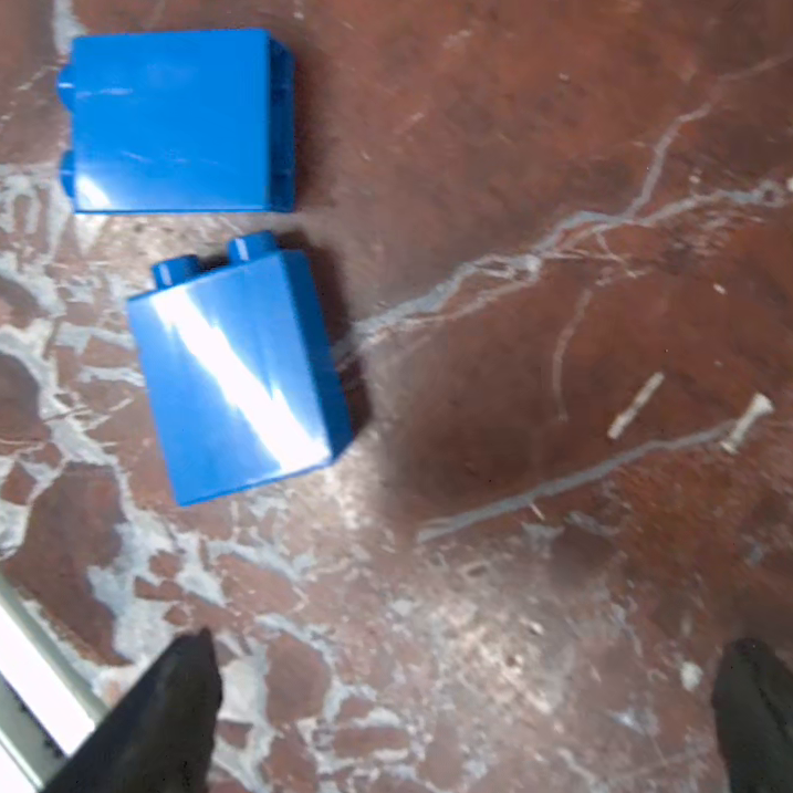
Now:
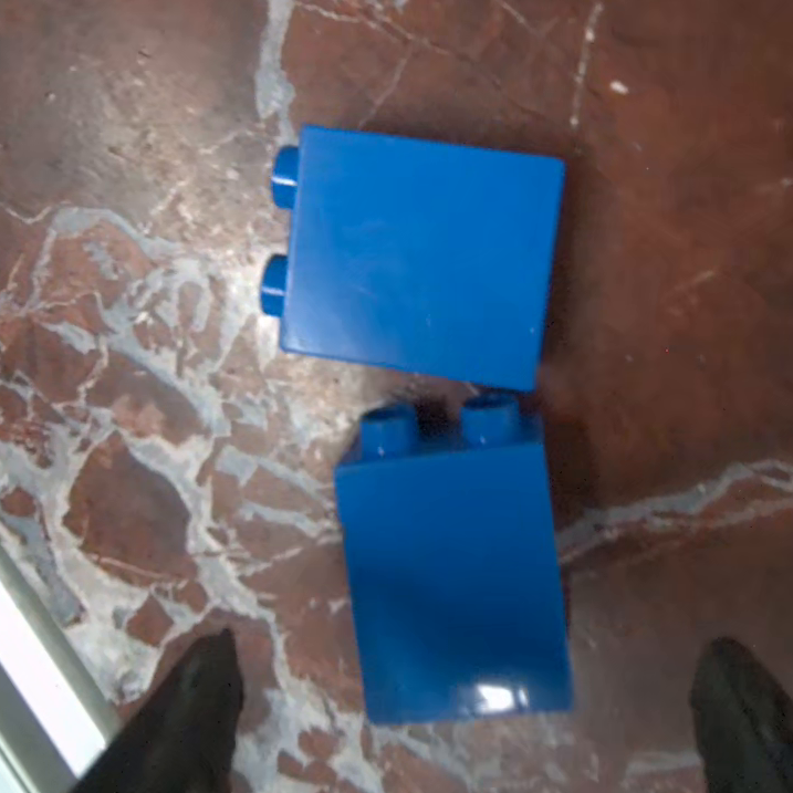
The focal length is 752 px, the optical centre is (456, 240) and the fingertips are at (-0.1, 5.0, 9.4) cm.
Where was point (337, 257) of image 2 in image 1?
[109, 133]
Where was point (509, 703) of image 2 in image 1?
[288, 470]
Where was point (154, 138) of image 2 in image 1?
out of view
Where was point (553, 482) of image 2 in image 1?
[322, 303]
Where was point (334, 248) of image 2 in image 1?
[106, 127]
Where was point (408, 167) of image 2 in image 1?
[152, 54]
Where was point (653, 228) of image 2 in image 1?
[371, 88]
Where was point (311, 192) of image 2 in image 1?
[83, 88]
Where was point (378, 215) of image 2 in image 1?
[135, 94]
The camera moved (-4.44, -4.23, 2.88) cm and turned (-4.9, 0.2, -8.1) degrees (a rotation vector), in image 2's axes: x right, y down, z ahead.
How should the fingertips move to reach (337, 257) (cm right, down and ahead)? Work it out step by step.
Match in image 1: (109, 133)
Lens distortion: small
Corrected for the turn = (109, 133) rotated by (4.9, -0.2, 8.1) degrees = (123, 17)
Disparity in y = 17 - 257 = -240 px
Pixels from centre = 17 - 240 = -223 px
Depth = (focal length * move down - pixels from centre * move ahead) / disparity = (752 * (-4.23) - (-223) * 2.88) / (-240) = (-3180.96 - (-642.24)) / (-240) = -2538.72 / (-240) = 10.6 cm
Right of the camera = (x - centre x) * depth / focal length = (337 - 456) * 10.6 / 752 = -1.7 cm
Down from the camera = (y - centre y) * depth / focal length = (257 - 240) * 10.6 / 752 = 0.2 cm
From the fingertips = (right, down, depth) - fingertips = (-1.7, 0.2, 10.6) - (-0.1, 5.0, 9.4) = (-1.6, -4.8, 1.2) cm
Would closing now pinch that exact spot? no
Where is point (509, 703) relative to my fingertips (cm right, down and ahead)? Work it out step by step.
Match in image 1: (288, 470)
Lens distortion: small
Corrected for the turn = (288, 470) rotated by (4.9, -0.2, 8.1) degrees = (263, 376)
Disparity in y = 376 - 703 = -327 px
Pixels from centre = 376 - 240 = 136 px
Depth = (focal length * move down - pixels from centre * move ahead) / disparity = (752 * (-4.23) - 136 * 2.88) / (-327) = (-3180.96 - 391.68) / (-327) = -3572.64 / (-327) = 10.9 cm
Right of the camera: about 0.8 cm
Down from the camera: about 6.3 cm
From the fingertips = (right, down, depth) - fingertips = (0.8, 6.3, 10.9) - (-0.1, 5.0, 9.4) = (0.9, 1.3, 1.5) cm
Would closing now pinch that exact spot? maybe
